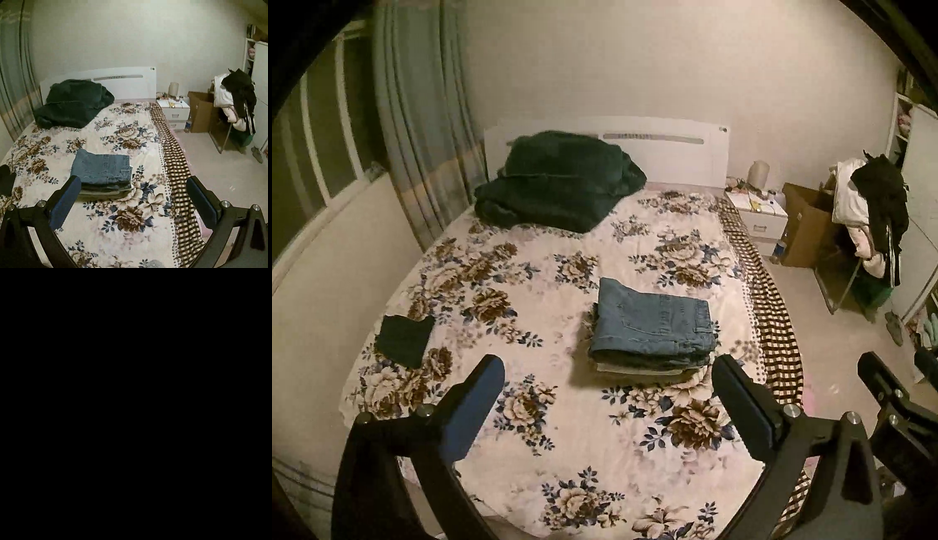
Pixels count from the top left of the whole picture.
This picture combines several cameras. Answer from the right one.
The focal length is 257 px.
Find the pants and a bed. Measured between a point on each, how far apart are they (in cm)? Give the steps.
Pants: pixel (653, 325), depth ≈ 61.0 cm
Bed: pixel (538, 437), depth ≈ 55.9 cm
Difference in the image plane ≈ 41.5 cm
Depth difference = 61.0 - 55.9 = 5.1 cm
Straight-line distance = sqrt(difference in the image plane^2 + depth difference^2) = sqrt(41.5^2 + 5.1^2) = 41.8 cm
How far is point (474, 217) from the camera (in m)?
1.351
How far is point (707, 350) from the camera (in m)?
0.552
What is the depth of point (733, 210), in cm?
136.2
